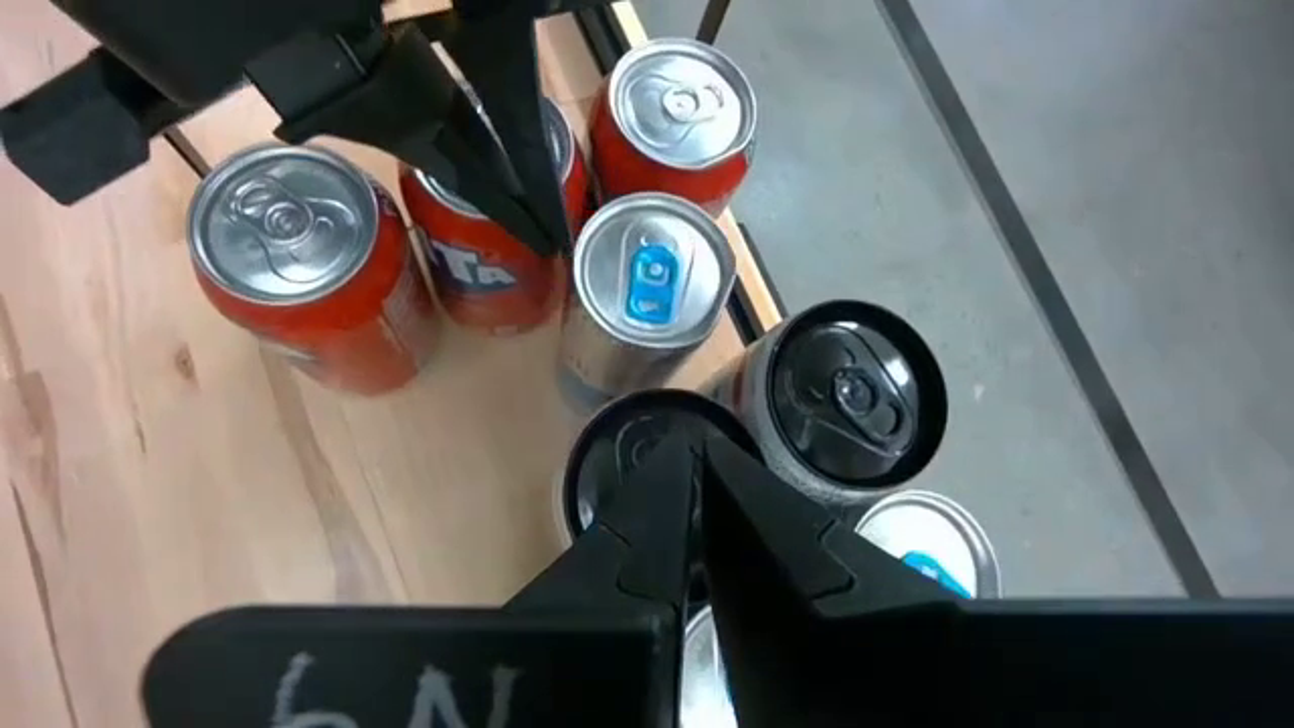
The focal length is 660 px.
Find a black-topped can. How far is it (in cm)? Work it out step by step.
Position in the image: (834, 391)
Opposite edges: (780, 326), (908, 477)
Span in the image = √((908 − 780)² + (477 − 326)²) = 198 px
True span ≈ 5.4 cm
Depth = focal length × true span ÷ span in the image = 660 × 5.4 ÷ 198 = 18.0 cm
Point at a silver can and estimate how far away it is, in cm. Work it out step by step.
Position in the image: (654, 263)
Opposite edges: (570, 294), (718, 318)
Span in the image = √((718 − 570)² + (318 − 294)²) = 150 px
True span ≈ 4.5 cm
Depth = focal length × true span ÷ span in the image = 660 × 4.5 ÷ 150 = 19.8 cm
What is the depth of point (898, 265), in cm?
140.5
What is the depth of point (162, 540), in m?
0.315
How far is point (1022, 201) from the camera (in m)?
1.509
